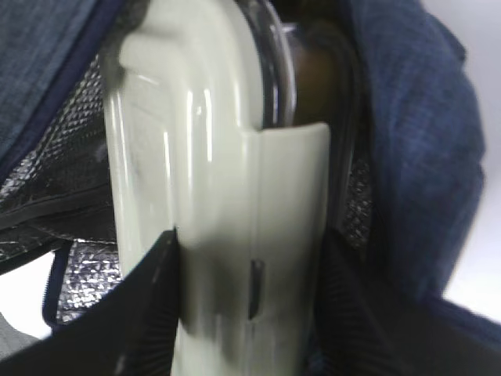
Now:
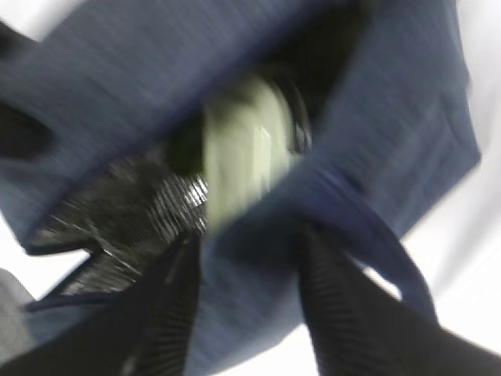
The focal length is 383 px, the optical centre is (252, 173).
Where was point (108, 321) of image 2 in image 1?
on the gripper
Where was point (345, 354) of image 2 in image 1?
on the gripper
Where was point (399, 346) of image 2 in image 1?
on the gripper
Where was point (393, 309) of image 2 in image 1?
on the gripper
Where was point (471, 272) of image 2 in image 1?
out of view
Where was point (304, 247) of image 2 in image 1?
on the gripper
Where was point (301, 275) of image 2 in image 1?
on the gripper
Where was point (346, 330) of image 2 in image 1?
on the gripper
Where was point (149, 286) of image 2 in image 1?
on the gripper
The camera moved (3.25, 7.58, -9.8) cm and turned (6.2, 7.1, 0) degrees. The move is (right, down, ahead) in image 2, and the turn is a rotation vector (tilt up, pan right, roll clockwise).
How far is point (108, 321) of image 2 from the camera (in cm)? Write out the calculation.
In image 1: it moves with the camera, so can't triangulate
Estimated depth ≈ 7.0 cm
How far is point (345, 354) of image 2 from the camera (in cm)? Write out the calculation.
In image 1: it moves with the camera, so can't triangulate
Estimated depth ≈ 7.6 cm
